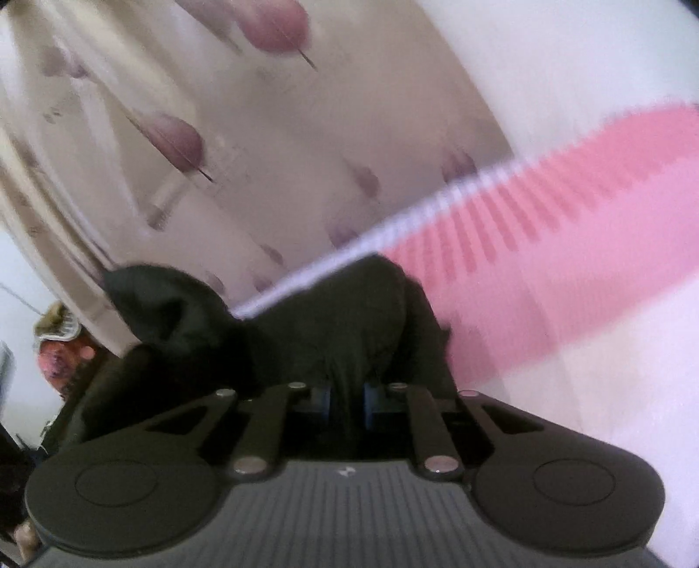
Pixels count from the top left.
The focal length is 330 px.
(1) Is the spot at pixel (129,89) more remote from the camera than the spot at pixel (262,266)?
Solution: No.
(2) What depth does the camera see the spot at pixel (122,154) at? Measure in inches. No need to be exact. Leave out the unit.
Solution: 22
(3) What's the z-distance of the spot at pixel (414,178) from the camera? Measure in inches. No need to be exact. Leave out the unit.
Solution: 20
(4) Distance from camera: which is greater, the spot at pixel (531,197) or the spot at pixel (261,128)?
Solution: spot at pixel (261,128)
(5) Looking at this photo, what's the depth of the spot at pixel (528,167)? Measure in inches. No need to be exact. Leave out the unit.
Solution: 16
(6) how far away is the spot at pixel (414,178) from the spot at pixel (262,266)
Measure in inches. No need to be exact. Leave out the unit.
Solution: 16
